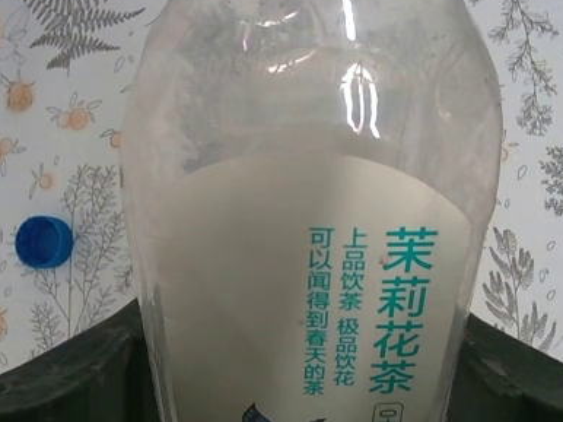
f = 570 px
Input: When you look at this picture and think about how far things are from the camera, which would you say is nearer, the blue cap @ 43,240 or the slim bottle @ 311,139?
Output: The slim bottle.
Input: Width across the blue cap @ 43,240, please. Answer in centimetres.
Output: 3.2 centimeters.
